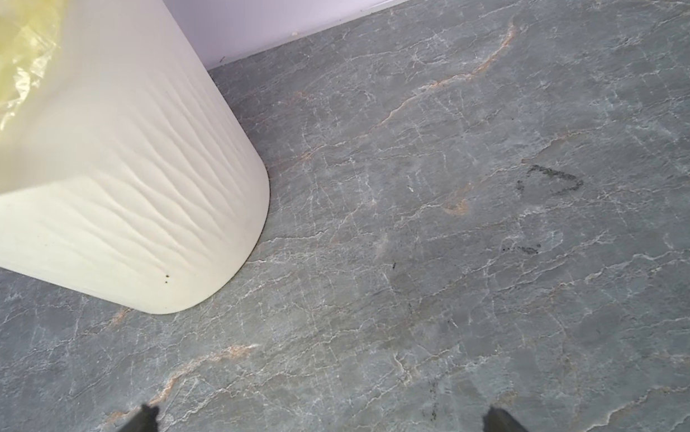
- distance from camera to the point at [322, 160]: 42.3 cm.
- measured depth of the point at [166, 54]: 24.6 cm.
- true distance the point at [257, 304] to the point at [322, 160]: 16.2 cm.
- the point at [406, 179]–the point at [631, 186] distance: 17.9 cm.
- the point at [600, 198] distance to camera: 31.8 cm.
